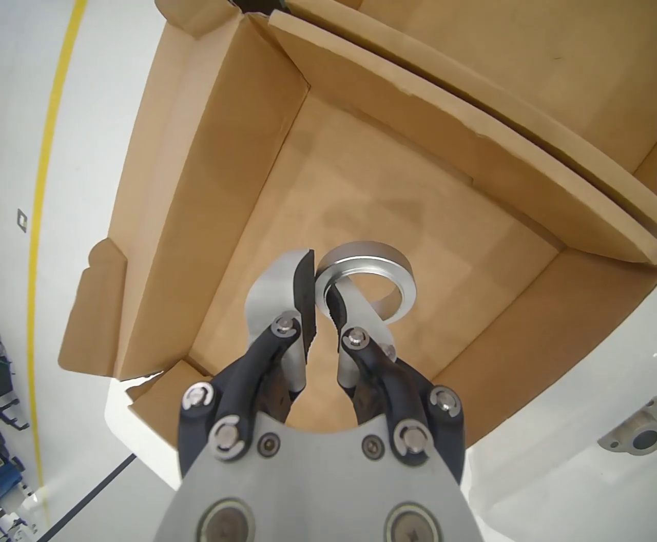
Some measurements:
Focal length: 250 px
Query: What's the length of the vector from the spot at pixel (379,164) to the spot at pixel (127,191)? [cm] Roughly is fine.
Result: 36 centimeters
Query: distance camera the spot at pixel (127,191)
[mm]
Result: 334 millimeters
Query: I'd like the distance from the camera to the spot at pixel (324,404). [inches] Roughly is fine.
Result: 9 inches
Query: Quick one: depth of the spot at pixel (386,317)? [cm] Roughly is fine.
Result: 13 centimeters
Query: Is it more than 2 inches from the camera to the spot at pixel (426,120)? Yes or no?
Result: yes
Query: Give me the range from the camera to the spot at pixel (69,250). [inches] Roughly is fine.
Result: 53 inches
